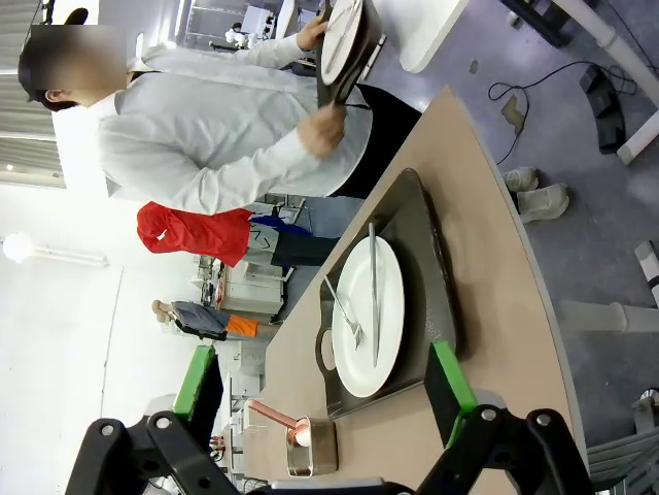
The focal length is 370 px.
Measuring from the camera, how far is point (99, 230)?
188.11 inches

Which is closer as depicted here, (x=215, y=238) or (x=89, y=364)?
(x=215, y=238)

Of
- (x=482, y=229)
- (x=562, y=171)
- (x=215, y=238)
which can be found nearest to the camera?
(x=482, y=229)

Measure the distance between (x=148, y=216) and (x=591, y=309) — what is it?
270.6 cm

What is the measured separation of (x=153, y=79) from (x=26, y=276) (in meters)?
5.765

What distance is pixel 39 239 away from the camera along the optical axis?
4552mm

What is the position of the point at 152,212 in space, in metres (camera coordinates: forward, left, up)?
(2.533, 1.310, 0.308)

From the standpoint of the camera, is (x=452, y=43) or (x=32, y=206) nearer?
(x=452, y=43)

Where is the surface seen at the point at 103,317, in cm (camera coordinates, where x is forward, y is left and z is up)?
(477.1, 336.0, -92.1)

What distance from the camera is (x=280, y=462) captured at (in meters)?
0.973

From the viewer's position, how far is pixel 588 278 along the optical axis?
1.044 metres

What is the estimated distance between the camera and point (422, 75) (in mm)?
2187

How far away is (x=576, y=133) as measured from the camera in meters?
1.135

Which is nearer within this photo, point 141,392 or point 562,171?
point 562,171

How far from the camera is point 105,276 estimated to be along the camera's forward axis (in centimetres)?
503.6

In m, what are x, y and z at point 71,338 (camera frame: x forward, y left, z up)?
(4.418, 3.765, -1.220)

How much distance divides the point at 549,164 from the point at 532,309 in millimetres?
1232

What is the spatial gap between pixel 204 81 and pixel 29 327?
559.6 centimetres

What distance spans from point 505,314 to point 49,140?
16.826 feet

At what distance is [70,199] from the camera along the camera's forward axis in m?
4.315

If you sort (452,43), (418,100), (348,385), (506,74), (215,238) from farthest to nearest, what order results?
1. (215,238)
2. (418,100)
3. (452,43)
4. (506,74)
5. (348,385)

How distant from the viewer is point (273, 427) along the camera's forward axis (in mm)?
1093

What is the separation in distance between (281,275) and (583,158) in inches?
158.86
